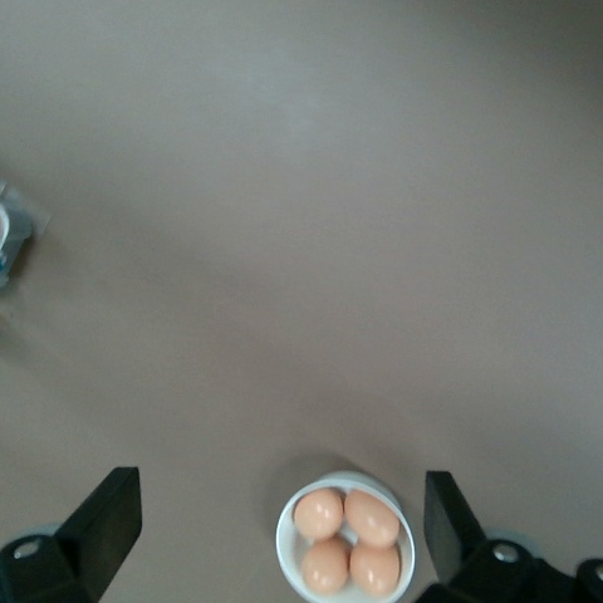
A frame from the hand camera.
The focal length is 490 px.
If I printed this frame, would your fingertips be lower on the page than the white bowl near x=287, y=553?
no
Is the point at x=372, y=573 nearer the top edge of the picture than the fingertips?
no
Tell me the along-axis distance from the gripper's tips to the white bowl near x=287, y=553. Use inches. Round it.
9
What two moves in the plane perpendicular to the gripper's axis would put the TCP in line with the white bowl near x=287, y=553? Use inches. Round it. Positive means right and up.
(-1, -7)
